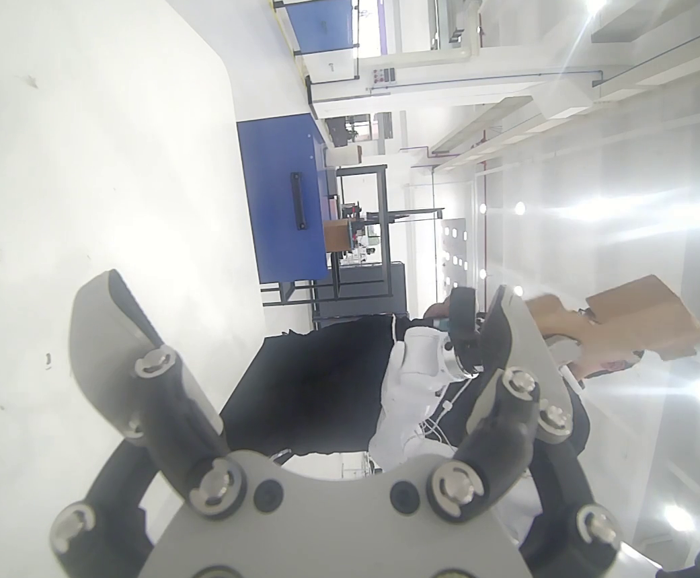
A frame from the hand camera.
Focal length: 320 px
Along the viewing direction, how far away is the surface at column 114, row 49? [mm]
Somewhere near 297 millimeters.
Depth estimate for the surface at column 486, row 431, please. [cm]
The depth is 7.3 centimeters.
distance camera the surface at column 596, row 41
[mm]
The camera is 4388 millimeters from the surface at column 596, row 41.
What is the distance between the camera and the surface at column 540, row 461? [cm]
Looks like 8.2 centimeters.
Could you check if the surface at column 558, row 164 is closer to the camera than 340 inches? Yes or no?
Yes.
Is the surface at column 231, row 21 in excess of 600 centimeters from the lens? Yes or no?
No.
